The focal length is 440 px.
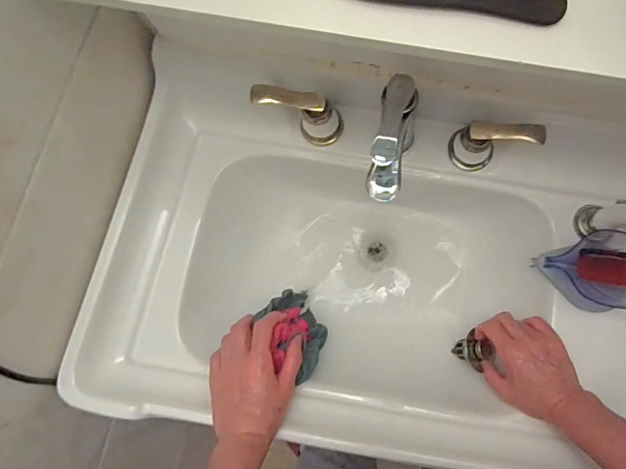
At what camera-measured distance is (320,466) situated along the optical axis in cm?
77.3

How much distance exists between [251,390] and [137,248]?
24.4cm

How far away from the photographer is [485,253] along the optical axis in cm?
65.2

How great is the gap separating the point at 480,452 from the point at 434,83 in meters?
0.446

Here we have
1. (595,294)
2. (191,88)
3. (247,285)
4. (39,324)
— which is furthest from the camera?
(247,285)

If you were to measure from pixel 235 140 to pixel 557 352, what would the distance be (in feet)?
1.699

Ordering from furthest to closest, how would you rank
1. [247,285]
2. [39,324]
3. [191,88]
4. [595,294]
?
[247,285], [191,88], [39,324], [595,294]

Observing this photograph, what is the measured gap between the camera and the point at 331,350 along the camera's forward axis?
680 millimetres

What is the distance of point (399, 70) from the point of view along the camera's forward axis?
1.727 feet

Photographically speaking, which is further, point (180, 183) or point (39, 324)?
point (180, 183)

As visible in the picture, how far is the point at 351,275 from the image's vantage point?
0.717 meters

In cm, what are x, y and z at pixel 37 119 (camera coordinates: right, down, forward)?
(-27.3, -12.0, 48.4)

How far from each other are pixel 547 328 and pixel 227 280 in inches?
17.45

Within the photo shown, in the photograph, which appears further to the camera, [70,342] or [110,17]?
[70,342]

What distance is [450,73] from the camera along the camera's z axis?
51.2 centimetres

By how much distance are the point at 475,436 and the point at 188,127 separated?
21.61 inches

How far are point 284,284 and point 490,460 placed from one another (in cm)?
36.2

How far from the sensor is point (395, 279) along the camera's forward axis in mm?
705

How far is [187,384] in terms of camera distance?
24.42 inches

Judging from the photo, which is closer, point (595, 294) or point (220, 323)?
point (595, 294)

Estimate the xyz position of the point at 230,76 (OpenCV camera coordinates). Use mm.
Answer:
(-109, -216, 600)

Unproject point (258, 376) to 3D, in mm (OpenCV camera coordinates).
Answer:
(-57, 158, 537)

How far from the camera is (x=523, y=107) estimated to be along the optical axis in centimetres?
52.3
